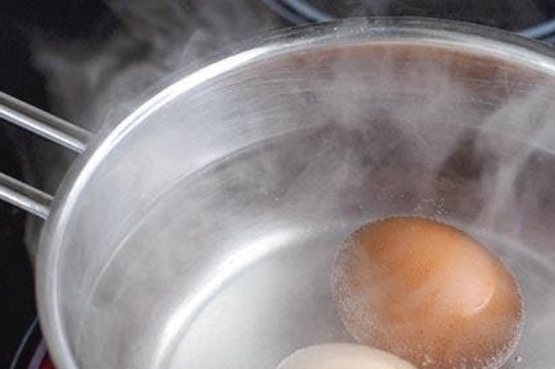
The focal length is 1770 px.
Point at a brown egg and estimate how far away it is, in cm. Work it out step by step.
Location: (427, 297)
Edge pixels: (339, 249), (516, 344)
Span in pixels = sqrt((516 - 339)**2 + (344 - 249)**2) = 201 px
Real span ~ 5.2 cm
Depth = focal length * real span / span in pixels = 1770 * 5.2 / 201 = 45.8 cm
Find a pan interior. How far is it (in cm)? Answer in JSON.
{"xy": [342, 173], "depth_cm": 52.0}
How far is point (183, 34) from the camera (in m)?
0.553
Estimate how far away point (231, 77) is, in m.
0.477
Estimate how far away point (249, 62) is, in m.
0.476
